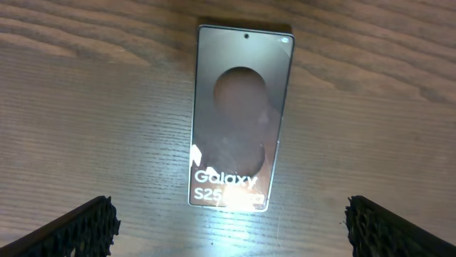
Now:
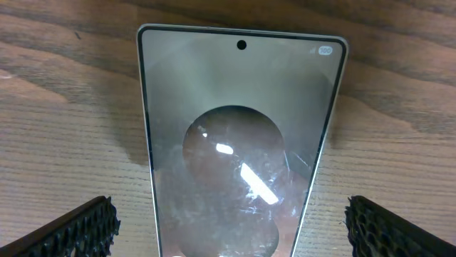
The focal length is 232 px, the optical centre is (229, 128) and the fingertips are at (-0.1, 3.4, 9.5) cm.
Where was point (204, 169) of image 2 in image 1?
[224, 105]
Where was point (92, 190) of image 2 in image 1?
[152, 123]
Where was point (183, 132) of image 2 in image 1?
[214, 82]
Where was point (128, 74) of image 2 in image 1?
[187, 51]
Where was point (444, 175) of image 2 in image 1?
[358, 118]
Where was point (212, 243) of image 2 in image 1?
[224, 160]
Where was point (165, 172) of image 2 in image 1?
[202, 108]
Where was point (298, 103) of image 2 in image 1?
[272, 69]
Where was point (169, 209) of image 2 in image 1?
[201, 132]
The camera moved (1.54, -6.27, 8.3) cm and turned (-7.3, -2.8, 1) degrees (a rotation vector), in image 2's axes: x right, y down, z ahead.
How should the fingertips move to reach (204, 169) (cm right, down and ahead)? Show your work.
Same point in image 1: (224, 105)
Lens distortion: small
With the camera's turn undone = (224, 105) rotated by (7.3, 2.8, -1) degrees = (235, 75)
Shift in y = 75 − 169 = -94 px
Pixels from centre = 75 − 128 = -53 px
Depth = (focal length × move down − pixels from centre × move ahead) / shift = (232 × (-6.27) − (-53) × 8.3) / (-94) = (-1454.64 − (-439.9)) / (-94) = -1014.74 / (-94) = 10.8 cm
Right of the camera = (x − centre x) × depth / focal length = (204 − 229) × 10.8 / 232 = -1.2 cm
Down from the camera = (y − centre y) × depth / focal length = (169 − 128) × 10.8 / 232 = 1.9 cm
From the fingertips = (right, down, depth) − fingertips = (-1.2, 1.9, 10.8) − (-0.1, 3.4, 9.5) = (-1.1, -1.5, 1.3) cm
Between the fingers? no
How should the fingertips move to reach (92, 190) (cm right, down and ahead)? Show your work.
Same point in image 1: (152, 123)
Lens distortion: small
With the camera's turn undone = (152, 123) rotated by (7.3, 2.8, -1) degrees = (163, 95)
Shift in y = 95 − 190 = -95 px
Pixels from centre = 95 − 128 = -33 px
Depth = (focal length × move down − pixels from centre × move ahead) / shift = (232 × (-6.27) − (-33) × 8.3) / (-95) = (-1454.64 − (-273.9)) / (-95) = -1180.74 / (-95) = 12.4 cm
Right of the camera = (x − centre x) × depth / focal length = (92 − 229) × 12.4 / 232 = -7.3 cm
Down from the camera = (y − centre y) × depth / focal length = (190 − 128) × 12.4 / 232 = 3.3 cm
From the fingertips = (right, down, depth) − fingertips = (-7.3, 3.3, 12.4) − (-0.1, 3.4, 9.5) = (-7.2, -0.1, 2.9) cm
Between the fingers? no
